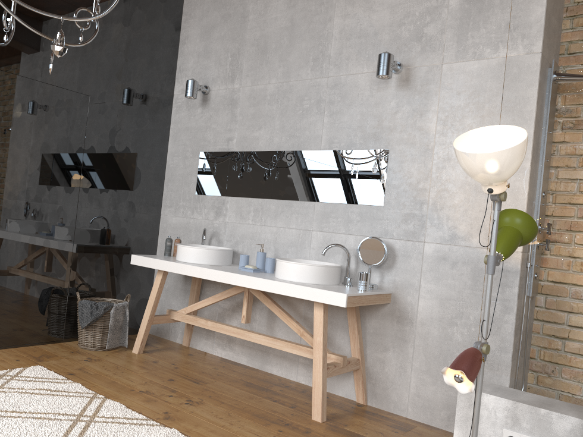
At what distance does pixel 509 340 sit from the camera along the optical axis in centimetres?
237

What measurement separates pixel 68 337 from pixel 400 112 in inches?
123

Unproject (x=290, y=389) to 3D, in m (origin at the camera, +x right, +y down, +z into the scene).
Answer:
(-0.01, 1.18, 3.61)

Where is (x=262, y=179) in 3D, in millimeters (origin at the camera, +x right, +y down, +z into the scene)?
(-233, -310, 4170)

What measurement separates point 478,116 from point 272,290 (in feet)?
5.36

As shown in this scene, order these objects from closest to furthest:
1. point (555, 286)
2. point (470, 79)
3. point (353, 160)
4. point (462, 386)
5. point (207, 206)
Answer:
point (462, 386)
point (555, 286)
point (470, 79)
point (353, 160)
point (207, 206)

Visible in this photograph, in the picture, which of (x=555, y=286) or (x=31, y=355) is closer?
(x=555, y=286)

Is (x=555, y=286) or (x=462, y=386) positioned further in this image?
(x=555, y=286)

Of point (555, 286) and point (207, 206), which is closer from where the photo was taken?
point (555, 286)

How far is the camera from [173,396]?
3.23 m

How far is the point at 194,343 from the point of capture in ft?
14.7

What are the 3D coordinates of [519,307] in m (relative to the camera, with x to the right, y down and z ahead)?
(1.01, 0.39, 2.36)

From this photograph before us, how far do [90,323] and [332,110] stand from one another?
94.9 inches

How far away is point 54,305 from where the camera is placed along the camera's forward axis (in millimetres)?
4139

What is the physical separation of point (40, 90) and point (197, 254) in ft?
5.59

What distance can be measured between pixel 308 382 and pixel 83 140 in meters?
2.59

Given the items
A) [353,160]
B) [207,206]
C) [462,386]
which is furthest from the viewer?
[207,206]

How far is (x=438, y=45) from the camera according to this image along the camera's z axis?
3.37 meters

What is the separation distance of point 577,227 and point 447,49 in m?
1.57

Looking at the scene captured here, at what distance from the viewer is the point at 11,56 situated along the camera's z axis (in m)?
3.76

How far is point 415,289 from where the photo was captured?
3.33m

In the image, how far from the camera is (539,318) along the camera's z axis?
230 cm

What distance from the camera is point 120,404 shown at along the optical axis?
2952mm
